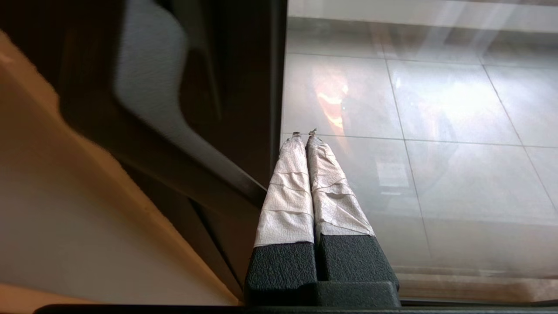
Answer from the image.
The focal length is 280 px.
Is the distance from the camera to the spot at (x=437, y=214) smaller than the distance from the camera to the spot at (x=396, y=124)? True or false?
True
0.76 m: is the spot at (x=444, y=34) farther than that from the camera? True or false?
True
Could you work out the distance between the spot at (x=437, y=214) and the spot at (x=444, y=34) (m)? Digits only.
1.32
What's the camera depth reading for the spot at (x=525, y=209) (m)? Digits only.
1.25
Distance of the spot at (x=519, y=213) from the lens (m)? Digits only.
1.24
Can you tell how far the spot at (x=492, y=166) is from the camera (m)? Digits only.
1.37
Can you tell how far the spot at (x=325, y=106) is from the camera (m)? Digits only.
1.53
